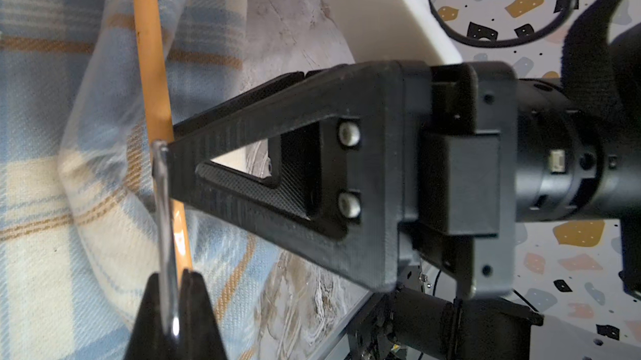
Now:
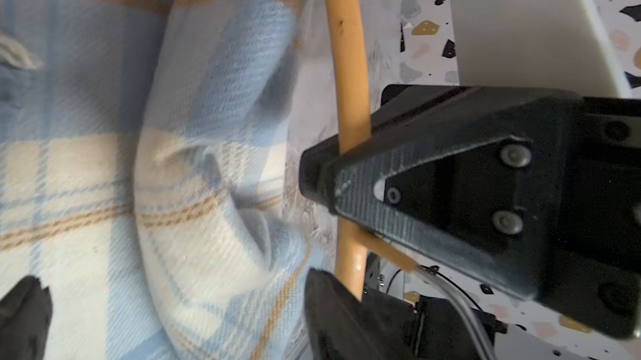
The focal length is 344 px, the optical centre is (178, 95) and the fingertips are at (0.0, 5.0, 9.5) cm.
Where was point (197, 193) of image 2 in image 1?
[98, 194]
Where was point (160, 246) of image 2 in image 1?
[88, 241]
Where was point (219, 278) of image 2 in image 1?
[135, 266]
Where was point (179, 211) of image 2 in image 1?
[90, 210]
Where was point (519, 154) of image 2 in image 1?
[349, 133]
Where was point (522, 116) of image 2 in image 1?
[345, 92]
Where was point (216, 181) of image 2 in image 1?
[113, 183]
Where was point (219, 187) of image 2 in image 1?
[116, 188]
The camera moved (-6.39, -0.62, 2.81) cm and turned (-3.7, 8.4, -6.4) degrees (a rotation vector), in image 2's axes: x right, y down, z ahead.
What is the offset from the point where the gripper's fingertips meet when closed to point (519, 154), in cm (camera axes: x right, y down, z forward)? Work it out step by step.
Same point in image 1: (349, 133)
Lens distortion: small
Without the rotation = (349, 133) rotated by (3.7, -8.4, 6.4) degrees = (286, 124)
Parallax in x = 286 − 519 = -233 px
Pixels from centre = 286 − 178 = 108 px
Depth = (focal length × move right − pixels from centre × move ahead) ÷ parallax = (344 × (-6.39) − 108 × 2.81) ÷ (-233) = (-2198.16 − 303.48) ÷ (-233) = -2501.64 ÷ (-233) = 10.7 cm
Right of the camera = (x − centre x) × depth ÷ focal length = (519 − 178) × 10.7 ÷ 344 = 10.6 cm
Down from the camera = (y − centre y) × depth ÷ focal length = (154 − 95) × 10.7 ÷ 344 = 1.8 cm
From the fingertips = (right, down, depth) − fingertips = (10.6, 1.8, 10.7) − (0.0, 5.0, 9.5) = (10.6, -3.2, 1.2) cm
Between the fingers? no
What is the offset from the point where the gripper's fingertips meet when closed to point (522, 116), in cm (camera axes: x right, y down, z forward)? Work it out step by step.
Same point in image 1: (345, 92)
Lens distortion: small
Without the rotation = (345, 92) rotated by (3.7, -8.4, 6.4) degrees = (287, 85)
Parallax in x = 287 − 522 = -235 px
Pixels from centre = 287 − 178 = 109 px
Depth = (focal length × move right − pixels from centre × move ahead) ÷ parallax = (344 × (-6.39) − 109 × 2.81) ÷ (-235) = (-2198.16 − 306.29) ÷ (-235) = -2504.45 ÷ (-235) = 10.7 cm
Right of the camera = (x − centre x) × depth ÷ focal length = (522 − 178) × 10.7 ÷ 344 = 10.7 cm
Down from the camera = (y − centre y) × depth ÷ focal length = (116 − 95) × 10.7 ÷ 344 = 0.7 cm
From the fingertips = (right, down, depth) − fingertips = (10.7, 0.7, 10.7) − (0.0, 5.0, 9.5) = (10.7, -4.3, 1.2) cm
Between the fingers? no
